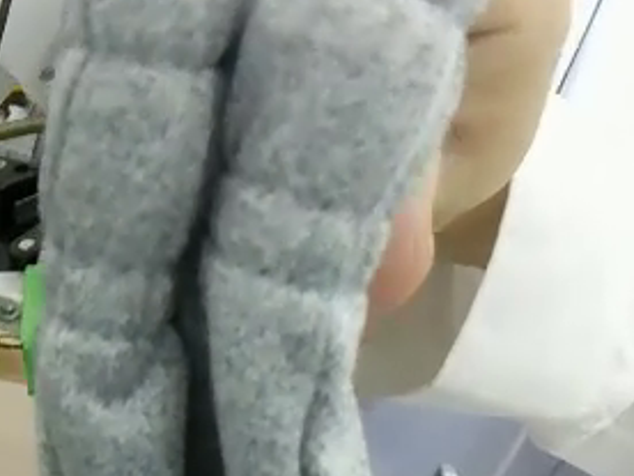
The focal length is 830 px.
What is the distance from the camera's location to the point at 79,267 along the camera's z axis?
0.279 ft

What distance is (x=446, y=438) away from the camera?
119.11 inches

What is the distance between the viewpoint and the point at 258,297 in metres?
0.084

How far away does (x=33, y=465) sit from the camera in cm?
73.6

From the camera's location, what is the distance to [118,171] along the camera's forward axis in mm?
81

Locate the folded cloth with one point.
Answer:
(217, 251)

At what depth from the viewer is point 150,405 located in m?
0.089

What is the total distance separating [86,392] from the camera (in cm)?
8.7

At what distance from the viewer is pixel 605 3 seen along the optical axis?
18.662 feet
